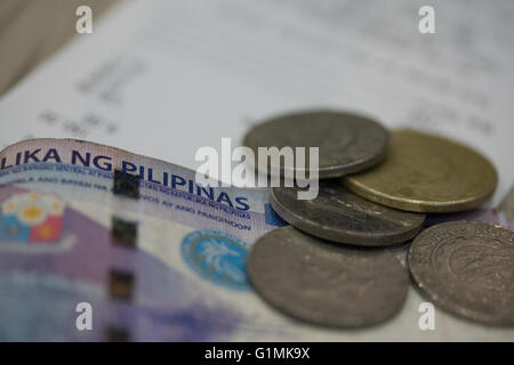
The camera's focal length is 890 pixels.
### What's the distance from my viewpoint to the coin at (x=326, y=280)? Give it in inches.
5.2 inches

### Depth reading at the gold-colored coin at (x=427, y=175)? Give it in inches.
6.0 inches

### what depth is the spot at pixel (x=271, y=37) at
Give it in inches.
7.7 inches

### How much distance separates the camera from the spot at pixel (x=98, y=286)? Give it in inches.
4.9 inches

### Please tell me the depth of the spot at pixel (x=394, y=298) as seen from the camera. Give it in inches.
5.2 inches

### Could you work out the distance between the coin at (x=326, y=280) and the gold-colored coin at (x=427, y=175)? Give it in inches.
1.3 inches

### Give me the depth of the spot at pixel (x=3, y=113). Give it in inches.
6.1 inches

